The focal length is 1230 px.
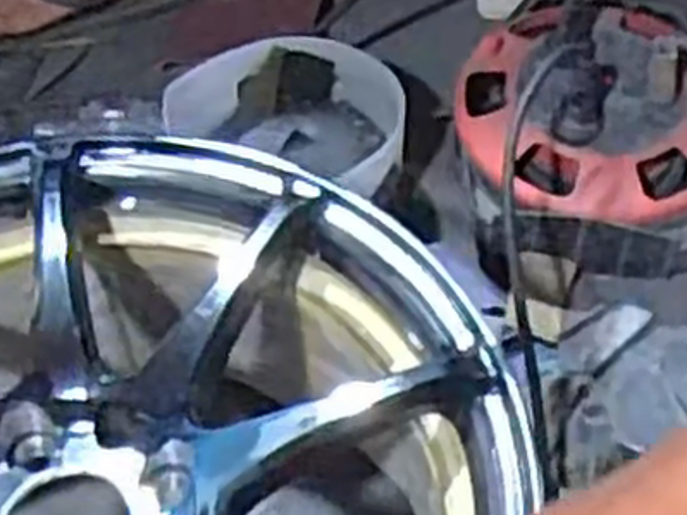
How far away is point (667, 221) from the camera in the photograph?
2.654ft

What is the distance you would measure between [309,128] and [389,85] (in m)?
0.07

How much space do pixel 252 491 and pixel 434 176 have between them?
389 millimetres

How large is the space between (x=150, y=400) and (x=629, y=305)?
1.221ft

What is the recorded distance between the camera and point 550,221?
2.724 feet

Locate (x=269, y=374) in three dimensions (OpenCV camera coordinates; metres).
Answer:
(-0.046, 0.074, 0.785)

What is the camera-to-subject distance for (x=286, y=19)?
1.02 metres

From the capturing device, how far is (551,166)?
84.5 cm

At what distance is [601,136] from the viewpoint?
0.82 metres

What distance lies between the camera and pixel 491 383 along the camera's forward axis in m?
0.59

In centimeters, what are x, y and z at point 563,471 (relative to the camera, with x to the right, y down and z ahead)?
(13.7, 13.2, 76.2)

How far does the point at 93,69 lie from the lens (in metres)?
0.99

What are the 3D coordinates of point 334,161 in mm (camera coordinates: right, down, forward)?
(-6, -70, 886)

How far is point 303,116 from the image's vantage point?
0.91m

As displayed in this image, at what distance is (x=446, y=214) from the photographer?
0.90 m
